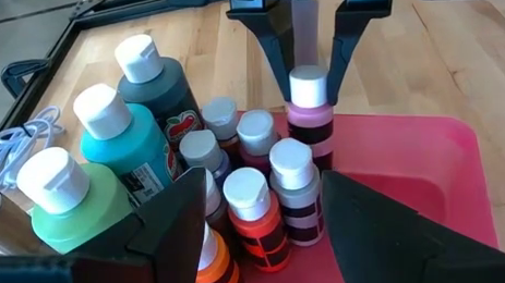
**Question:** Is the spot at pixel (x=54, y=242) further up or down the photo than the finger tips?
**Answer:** down

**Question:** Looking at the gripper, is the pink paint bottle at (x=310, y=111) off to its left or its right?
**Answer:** right

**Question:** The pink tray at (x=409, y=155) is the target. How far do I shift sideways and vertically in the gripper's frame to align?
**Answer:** right 13.4 cm and down 6.8 cm

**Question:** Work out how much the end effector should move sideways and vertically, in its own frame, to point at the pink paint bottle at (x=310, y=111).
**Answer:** right 4.4 cm and down 2.2 cm

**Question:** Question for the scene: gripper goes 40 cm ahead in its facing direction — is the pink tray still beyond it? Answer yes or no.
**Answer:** no

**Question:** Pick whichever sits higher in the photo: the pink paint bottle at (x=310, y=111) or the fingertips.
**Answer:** the pink paint bottle at (x=310, y=111)

